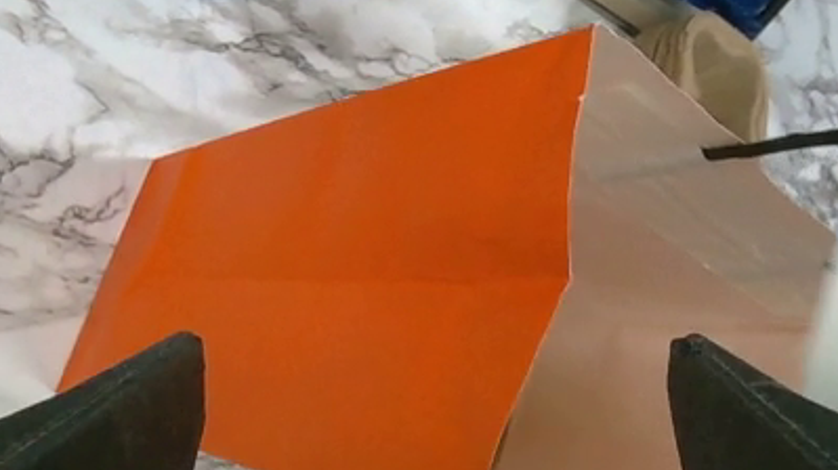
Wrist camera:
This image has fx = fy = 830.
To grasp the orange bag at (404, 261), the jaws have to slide left.
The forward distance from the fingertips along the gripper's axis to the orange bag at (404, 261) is 4.7 centimeters.
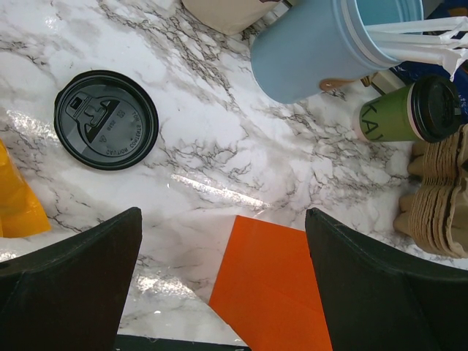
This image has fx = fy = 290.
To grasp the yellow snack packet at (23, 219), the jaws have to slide left.
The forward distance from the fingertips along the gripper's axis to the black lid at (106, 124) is 13.7 centimeters.
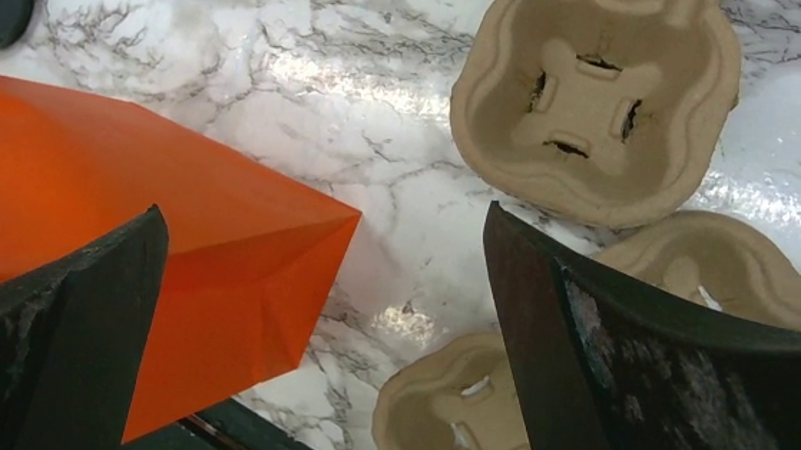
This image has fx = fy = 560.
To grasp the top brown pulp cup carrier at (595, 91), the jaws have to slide right.
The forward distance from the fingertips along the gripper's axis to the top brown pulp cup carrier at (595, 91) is 11.6 centimeters.
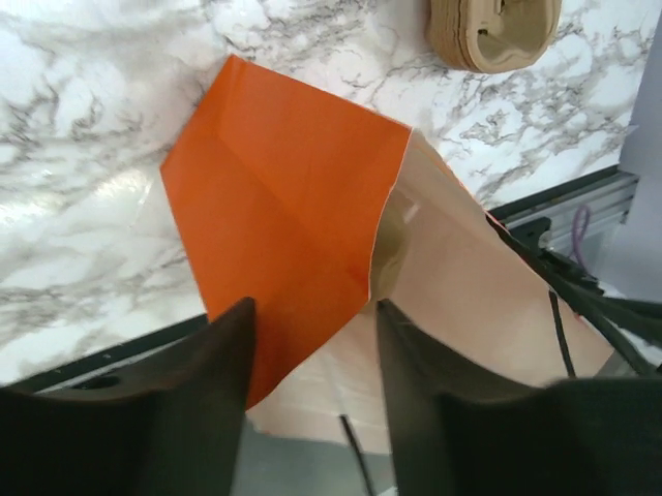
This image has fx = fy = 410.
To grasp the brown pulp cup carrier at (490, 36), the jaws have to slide right.
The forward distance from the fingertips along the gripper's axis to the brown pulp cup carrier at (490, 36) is 29.9 centimeters.
